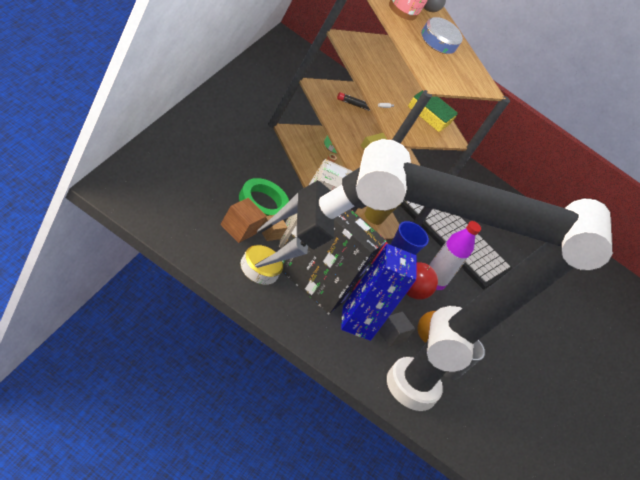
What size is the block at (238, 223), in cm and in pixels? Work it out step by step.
Physical size ≈ 8.1 cm
Edges: (229, 233), (256, 206)
Size in the image = √((256 − 229)² + (233 − 206)²) = 38 px
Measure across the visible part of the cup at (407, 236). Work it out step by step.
Physical size ≈ 7.1 cm
Edges: (397, 231), (425, 245)
Size in the image = √((425 − 397)² + (245 − 231)²) = 31 px
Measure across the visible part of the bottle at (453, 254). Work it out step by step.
Physical size ≈ 6.0 cm
Edges: (443, 246), (464, 262)
Size in the image = √((464 − 443)² + (262 − 246)²) = 26 px
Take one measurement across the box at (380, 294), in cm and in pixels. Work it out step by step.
Physical size ≈ 9.1 cm
Edges: (361, 280), (396, 305)
Size in the image = √((396 − 361)² + (305 − 280)²) = 43 px
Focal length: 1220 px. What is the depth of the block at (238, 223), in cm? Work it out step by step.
Distance = focal length × physical size / size in the image = 1220 × 8.1 / 38 = 260.1 cm
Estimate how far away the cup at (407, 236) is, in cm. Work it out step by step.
Distance = focal length × physical size / size in the image = 1220 × 7.1 / 31 = 279.4 cm
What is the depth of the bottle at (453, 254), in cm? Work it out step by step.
Distance = focal length × physical size / size in the image = 1220 × 6.0 / 26 = 281.5 cm
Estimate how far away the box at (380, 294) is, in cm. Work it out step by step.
Distance = focal length × physical size / size in the image = 1220 × 9.1 / 43 = 258.2 cm
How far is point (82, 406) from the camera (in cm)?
310.6
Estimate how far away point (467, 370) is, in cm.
257.9
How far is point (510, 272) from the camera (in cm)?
229.1
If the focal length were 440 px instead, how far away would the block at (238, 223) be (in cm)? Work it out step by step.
Distance = focal length × physical size / size in the image = 440 × 8.1 / 38 = 93.8 cm
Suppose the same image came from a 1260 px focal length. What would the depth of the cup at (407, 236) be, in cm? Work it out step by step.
Distance = focal length × physical size / size in the image = 1260 × 7.1 / 31 = 288.6 cm
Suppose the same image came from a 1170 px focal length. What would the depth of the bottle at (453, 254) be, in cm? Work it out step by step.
Distance = focal length × physical size / size in the image = 1170 × 6.0 / 26 = 270.0 cm
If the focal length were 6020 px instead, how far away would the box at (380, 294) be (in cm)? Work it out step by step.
Distance = focal length × physical size / size in the image = 6020 × 9.1 / 43 = 1274.0 cm
